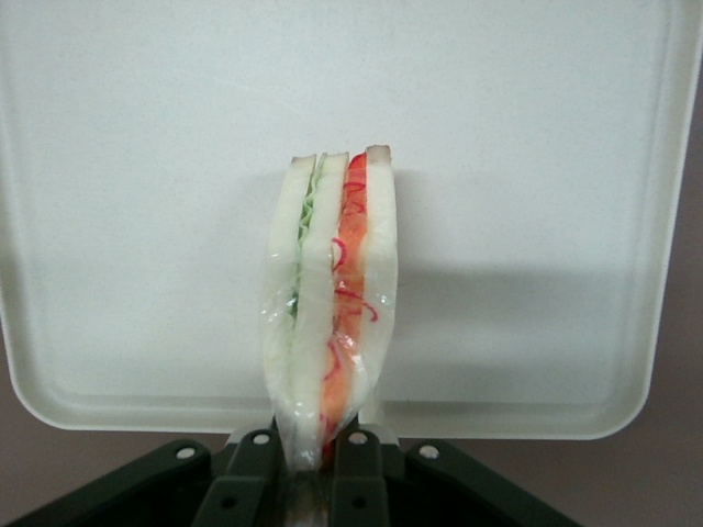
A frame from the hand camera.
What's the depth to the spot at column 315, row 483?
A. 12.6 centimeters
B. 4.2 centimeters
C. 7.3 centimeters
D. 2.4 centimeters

A

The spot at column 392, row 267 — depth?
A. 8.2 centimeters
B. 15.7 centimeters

B

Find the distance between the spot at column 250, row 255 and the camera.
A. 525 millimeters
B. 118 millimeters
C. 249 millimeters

C

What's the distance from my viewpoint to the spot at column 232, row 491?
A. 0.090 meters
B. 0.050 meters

A

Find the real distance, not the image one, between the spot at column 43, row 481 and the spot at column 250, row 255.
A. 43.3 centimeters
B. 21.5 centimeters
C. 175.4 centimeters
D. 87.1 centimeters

B

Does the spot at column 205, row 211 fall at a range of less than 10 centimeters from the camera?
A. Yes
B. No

B

